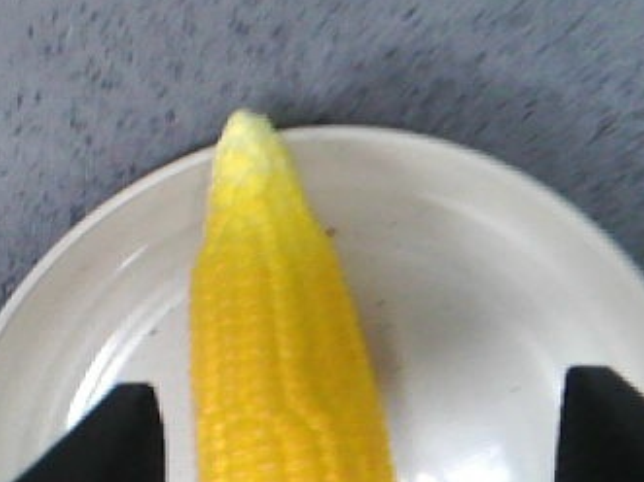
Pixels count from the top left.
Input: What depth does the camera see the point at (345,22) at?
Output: 27.3 centimetres
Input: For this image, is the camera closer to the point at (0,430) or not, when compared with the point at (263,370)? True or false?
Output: false
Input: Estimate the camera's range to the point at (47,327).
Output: 25.3 centimetres
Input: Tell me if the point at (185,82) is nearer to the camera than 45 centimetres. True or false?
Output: true
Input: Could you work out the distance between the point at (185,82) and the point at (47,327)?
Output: 7.7 centimetres
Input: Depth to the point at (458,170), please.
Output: 24.8 centimetres
